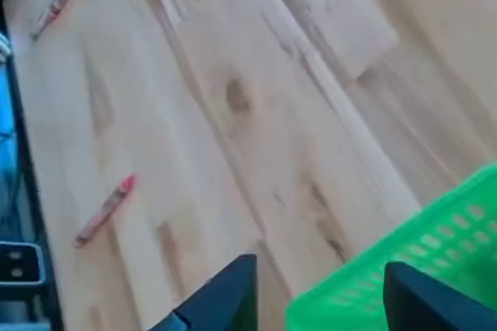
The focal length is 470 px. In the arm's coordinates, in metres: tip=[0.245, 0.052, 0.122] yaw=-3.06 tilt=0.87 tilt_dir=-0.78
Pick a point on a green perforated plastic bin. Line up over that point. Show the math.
Green perforated plastic bin: pixel (490, 217)
Where the gripper would land: (491, 298)
Error right in the image ≈ 0.011 m
Error up in the image ≈ 0.031 m
Image right, in the arm's axes = (cos(yaw), sin(yaw)) = (cos(-3.06), sin(-3.06)) = (-0.997, -0.082)
Image up, in the arm's axes = (-sin(yaw), cos(yaw)) = (0.082, -0.997)
Move = error right × image right + error up × image up = 0.011 × (-0.997, -0.082) + 0.031 × (0.082, -0.997) = (-0.008, -0.032) m
Goal = tip + move = (0.245, 0.052) + (-0.008, -0.032) = (0.237, 0.020) m
Length of the move = √((-0.008)² + (-0.032)²) = 0.033 m
Lined up already (within 0.02 m)? 0.033 ≥ 0.02, so no
